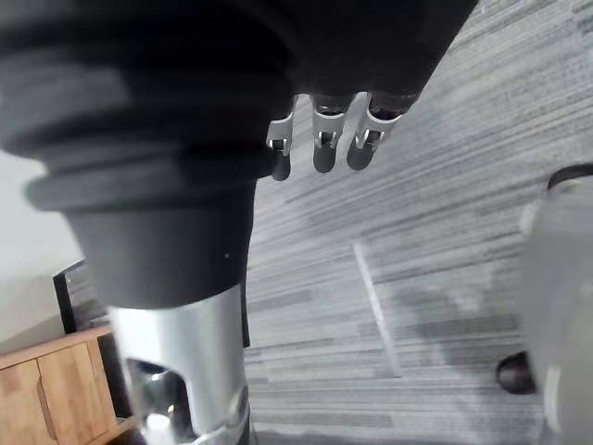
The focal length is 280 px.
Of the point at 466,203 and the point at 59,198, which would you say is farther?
the point at 466,203

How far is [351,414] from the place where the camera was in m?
0.65

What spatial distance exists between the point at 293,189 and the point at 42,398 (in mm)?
1076

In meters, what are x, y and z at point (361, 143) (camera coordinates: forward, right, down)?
(0.159, 0.042, -0.051)

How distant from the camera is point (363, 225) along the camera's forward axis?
1.994 ft

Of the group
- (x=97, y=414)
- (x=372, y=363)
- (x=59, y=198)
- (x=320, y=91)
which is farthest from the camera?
(x=97, y=414)

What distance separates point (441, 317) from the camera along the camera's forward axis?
21.39 inches

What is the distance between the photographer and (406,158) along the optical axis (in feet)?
1.83

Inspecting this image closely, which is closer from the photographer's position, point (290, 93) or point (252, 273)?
point (290, 93)

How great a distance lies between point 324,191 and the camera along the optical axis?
0.65 metres

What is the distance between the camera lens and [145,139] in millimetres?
48

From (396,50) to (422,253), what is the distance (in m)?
0.54

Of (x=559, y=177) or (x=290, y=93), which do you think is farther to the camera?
(x=559, y=177)

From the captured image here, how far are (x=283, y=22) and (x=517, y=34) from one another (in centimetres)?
63.0

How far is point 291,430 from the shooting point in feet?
2.45

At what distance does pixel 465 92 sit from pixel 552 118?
5.52 inches

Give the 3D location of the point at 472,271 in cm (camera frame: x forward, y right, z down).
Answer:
(51.2, 33.7, 7.0)

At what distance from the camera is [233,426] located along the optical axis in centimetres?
6.9

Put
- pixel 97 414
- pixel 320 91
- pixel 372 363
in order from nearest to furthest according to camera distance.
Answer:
pixel 320 91, pixel 372 363, pixel 97 414

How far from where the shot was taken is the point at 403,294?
1.888 ft

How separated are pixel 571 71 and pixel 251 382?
0.96 meters

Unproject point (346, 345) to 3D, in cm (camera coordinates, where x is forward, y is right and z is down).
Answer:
(64.9, 13.5, 26.1)

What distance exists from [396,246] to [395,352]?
0.747ft
